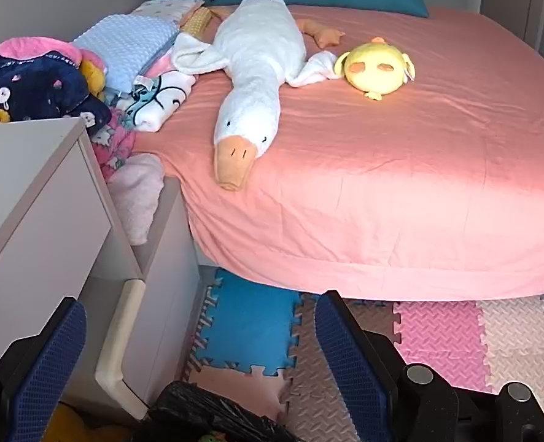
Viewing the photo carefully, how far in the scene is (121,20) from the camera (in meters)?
0.998

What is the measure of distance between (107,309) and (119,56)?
627 mm

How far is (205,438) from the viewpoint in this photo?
0.744m

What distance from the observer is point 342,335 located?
0.353 feet

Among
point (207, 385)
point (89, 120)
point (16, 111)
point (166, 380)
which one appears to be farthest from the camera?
point (207, 385)

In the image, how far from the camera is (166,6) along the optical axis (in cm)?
138.2

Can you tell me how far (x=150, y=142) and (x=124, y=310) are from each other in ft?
1.346

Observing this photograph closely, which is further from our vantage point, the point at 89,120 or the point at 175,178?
the point at 175,178

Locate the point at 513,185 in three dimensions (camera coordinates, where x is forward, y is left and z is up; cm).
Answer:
(77.5, -59.3, 7.6)

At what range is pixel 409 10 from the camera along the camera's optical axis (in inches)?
62.16

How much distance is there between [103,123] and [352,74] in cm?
68.3

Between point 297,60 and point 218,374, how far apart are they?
0.887 metres

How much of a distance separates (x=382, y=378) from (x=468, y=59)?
1516mm

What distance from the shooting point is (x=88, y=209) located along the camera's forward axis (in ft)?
1.439

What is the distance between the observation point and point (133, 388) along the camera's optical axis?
594mm

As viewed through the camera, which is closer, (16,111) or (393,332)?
(16,111)

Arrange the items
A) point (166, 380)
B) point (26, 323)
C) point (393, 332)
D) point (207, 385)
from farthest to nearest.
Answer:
1. point (393, 332)
2. point (207, 385)
3. point (166, 380)
4. point (26, 323)

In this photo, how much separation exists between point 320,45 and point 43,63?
0.919m

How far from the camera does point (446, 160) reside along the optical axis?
0.804m

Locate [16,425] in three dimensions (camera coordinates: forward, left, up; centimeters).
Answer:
(5.9, 5.2, -4.6)

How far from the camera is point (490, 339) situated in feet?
3.160

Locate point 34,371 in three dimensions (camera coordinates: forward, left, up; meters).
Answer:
(0.071, 0.054, -0.037)

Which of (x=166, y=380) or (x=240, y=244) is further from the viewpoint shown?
(x=240, y=244)
